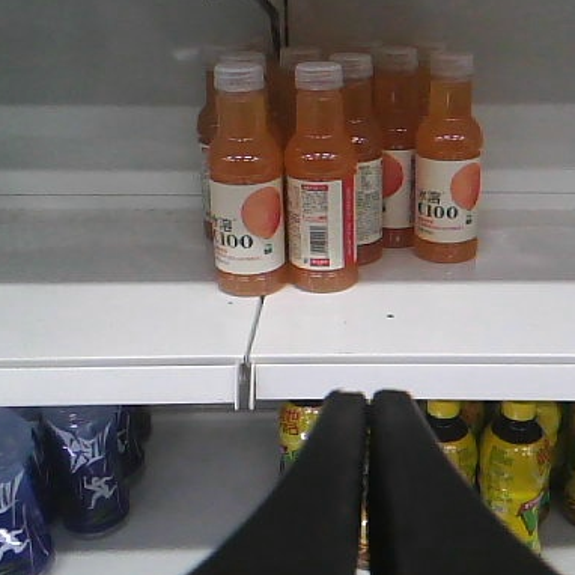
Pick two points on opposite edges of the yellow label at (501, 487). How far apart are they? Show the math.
Real size ≈ 5.7 cm
Opposite edges: (480, 485), (541, 493)
Size in the image = sqrt((541 - 480)^2 + (493 - 485)^2) = 62 px
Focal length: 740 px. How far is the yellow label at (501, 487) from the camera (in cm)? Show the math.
Distance = focal length * real size / size in the image = 740 * 5.7 / 62 = 68.0 cm
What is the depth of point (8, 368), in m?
0.563
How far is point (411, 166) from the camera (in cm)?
73.9
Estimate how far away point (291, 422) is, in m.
0.742
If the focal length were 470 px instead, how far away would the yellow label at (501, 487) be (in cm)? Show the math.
Distance = focal length * real size / size in the image = 470 * 5.7 / 62 = 43.2 cm
